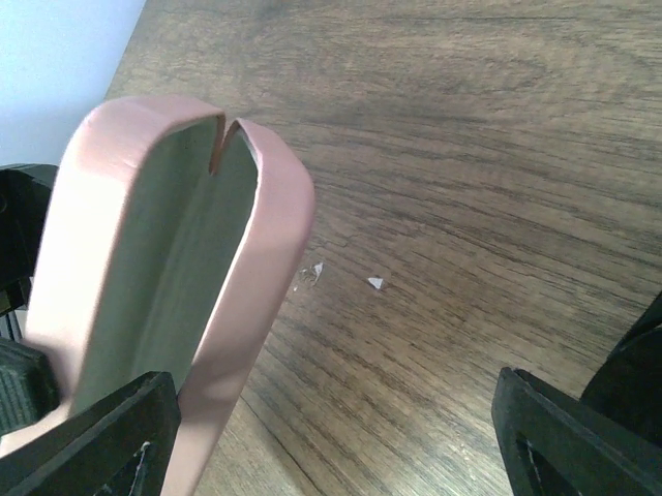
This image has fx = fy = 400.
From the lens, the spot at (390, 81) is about 21.3 cm away.
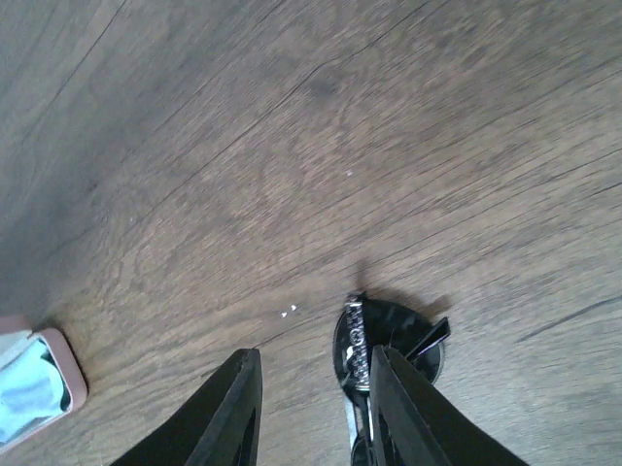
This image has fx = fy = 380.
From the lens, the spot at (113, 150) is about 26.1 cm away.
